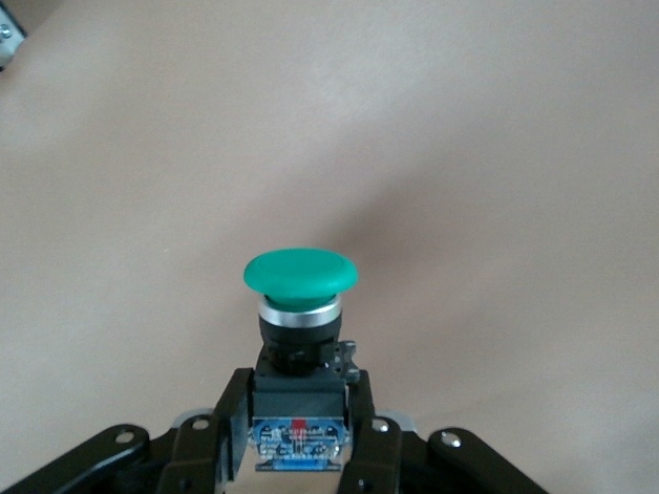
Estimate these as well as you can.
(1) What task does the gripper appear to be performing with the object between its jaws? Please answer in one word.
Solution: Holding
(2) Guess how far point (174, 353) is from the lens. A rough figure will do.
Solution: 19 inches
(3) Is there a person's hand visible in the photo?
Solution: No, there is no person's hand visible in the photo.
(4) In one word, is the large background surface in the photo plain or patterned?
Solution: Plain
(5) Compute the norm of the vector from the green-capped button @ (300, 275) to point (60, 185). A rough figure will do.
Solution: 16 inches
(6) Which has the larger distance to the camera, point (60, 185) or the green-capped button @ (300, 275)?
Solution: point (60, 185)
